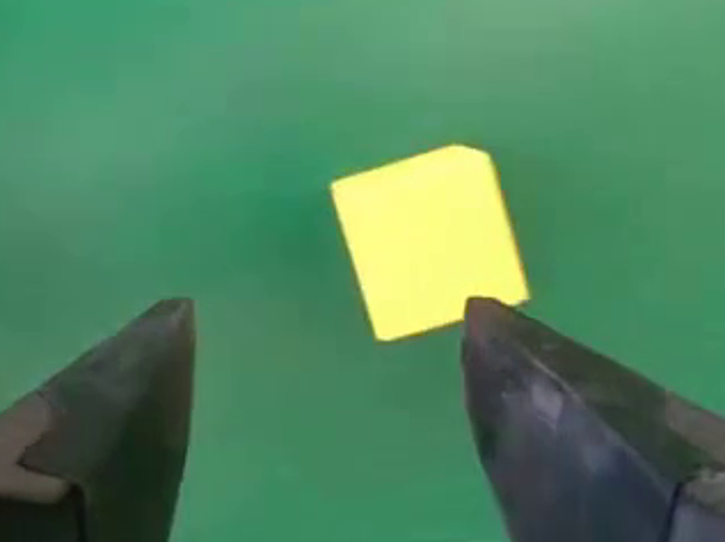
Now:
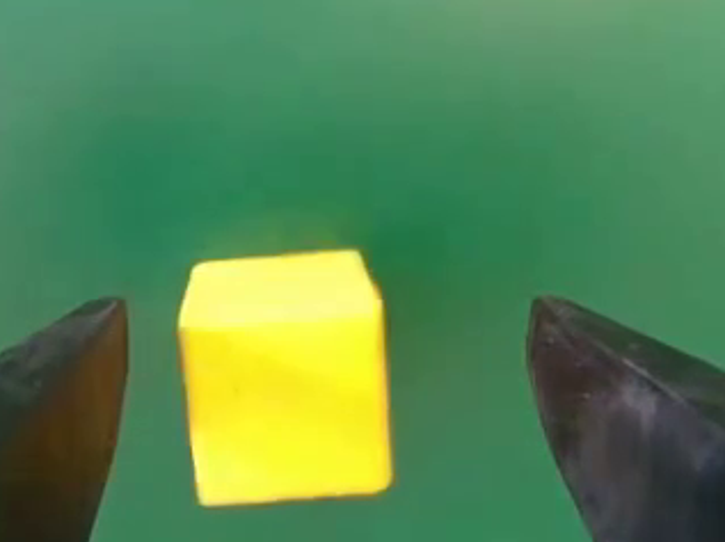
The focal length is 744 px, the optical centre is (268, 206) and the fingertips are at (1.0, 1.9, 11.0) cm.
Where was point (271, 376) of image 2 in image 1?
[412, 231]
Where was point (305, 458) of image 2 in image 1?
[453, 292]
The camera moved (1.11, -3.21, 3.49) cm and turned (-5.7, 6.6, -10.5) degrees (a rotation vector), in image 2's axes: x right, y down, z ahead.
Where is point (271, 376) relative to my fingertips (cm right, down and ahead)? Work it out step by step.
In image 1: (412, 231)
Lens distortion: small
With the camera's turn undone = (412, 231) rotated by (5.7, -6.6, 10.5) degrees = (325, 175)
Shift in y = 175 - 376 = -201 px
Pixels from centre = 175 - 206 = -31 px
Depth = (focal length × move down - pixels from centre × move ahead) / shift = (744 × (-3.21) - (-31) × 3.49) / (-201) = (-2388.24 - (-108.19)) / (-201) = -2280.05 / (-201) = 11.3 cm
Right of the camera = (x - centre x) × depth / focal length = (271 - 268) × 11.3 / 744 = 0.0 cm
Down from the camera = (y - centre y) × depth / focal length = (376 - 206) × 11.3 / 744 = 2.6 cm
Offset = (right, down, depth) - fingertips = (0.0, 2.6, 11.3) - (1.0, 1.9, 11.0) = (-1.0, 0.7, 0.3) cm
Is that point where the fingertips would close? yes
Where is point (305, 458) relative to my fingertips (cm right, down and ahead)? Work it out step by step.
In image 1: (453, 292)
Lens distortion: small
With the camera's turn undone = (453, 292) rotated by (5.7, -6.6, 10.5) degrees = (352, 241)
Shift in y = 241 - 458 = -217 px
Pixels from centre = 241 - 206 = 35 px
Depth = (focal length × move down - pixels from centre × move ahead) / shift = (744 × (-3.21) - 35 × 3.49) / (-217) = (-2388.24 - 122.15) / (-217) = -2510.39 / (-217) = 11.6 cm
Right of the camera = (x - centre x) × depth / focal length = (305 - 268) × 11.6 / 744 = 0.6 cm
Down from the camera = (y - centre y) × depth / focal length = (458 - 206) × 11.6 / 744 = 3.9 cm
Offset = (right, down, depth) - fingertips = (0.6, 3.9, 11.6) - (1.0, 1.9, 11.0) = (-0.4, 2.0, 0.6) cm
Is that point where the fingertips would close? no
